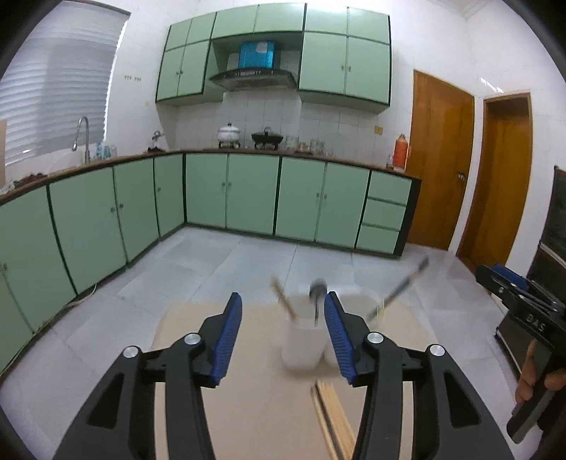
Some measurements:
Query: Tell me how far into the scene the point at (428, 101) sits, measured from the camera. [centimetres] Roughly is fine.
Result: I'd say 158 cm.
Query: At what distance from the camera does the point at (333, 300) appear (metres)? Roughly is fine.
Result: It's about 0.11 m away.
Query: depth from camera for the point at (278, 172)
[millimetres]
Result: Looks like 1726 mm.
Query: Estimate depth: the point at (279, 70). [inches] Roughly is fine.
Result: It's about 56 in away.
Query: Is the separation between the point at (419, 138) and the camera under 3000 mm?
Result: yep
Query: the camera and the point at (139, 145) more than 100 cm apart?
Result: yep
